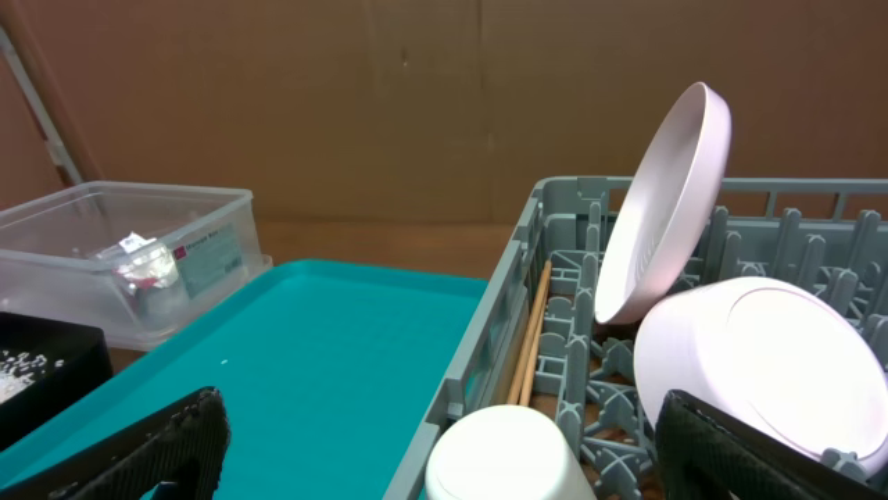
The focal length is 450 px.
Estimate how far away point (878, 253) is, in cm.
38.8
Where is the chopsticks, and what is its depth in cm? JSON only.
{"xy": [530, 340], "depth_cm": 36.0}
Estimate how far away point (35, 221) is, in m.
0.580
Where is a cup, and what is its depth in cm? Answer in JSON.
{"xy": [507, 452], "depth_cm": 17.0}
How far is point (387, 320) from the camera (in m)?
0.444
